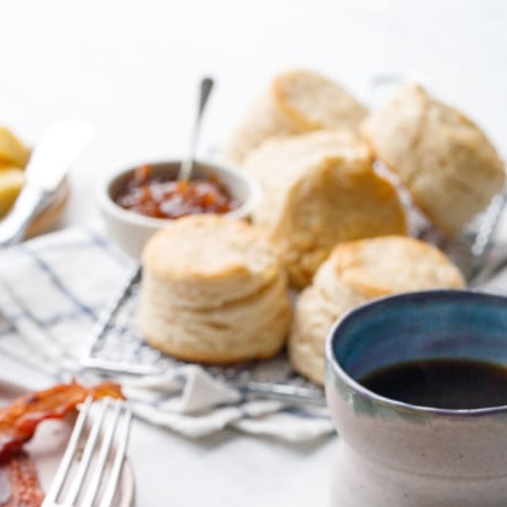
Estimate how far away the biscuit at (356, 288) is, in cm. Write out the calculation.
Endpoints: (289, 360), (442, 252)
Actual size ≈ 9.9 cm
Size in the image = √((442 − 289)² + (360 − 252)²) = 187 px
Focal length ≈ 2210 px
Depth = focal length × actual size / size in the image = 2210 × 9.9 / 187 = 117.0 cm
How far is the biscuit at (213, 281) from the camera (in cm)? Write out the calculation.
Endpoints: (137, 304), (291, 304)
Actual size ≈ 8.2 cm
Size in the image = 291 − 137 = 154 px
Depth = focal length × actual size / size in the image = 2210 × 8.2 / 154 = 117.7 cm
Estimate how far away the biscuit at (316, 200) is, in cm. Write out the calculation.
Endpoints: (248, 157), (312, 279)
Actual size ≈ 7.7 cm
Size in the image = √((312 − 248)² + (279 − 157)²) = 138 px
Depth = focal length × actual size / size in the image = 2210 × 7.7 / 138 = 123.3 cm
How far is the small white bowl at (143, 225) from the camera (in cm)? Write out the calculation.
Endpoints: (106, 232), (245, 176)
Actual size ≈ 8.6 cm
Size in the image = √((245 − 106)² + (232 − 176)²) = 150 px
Depth = focal length × actual size / size in the image = 2210 × 8.6 / 150 = 126.7 cm
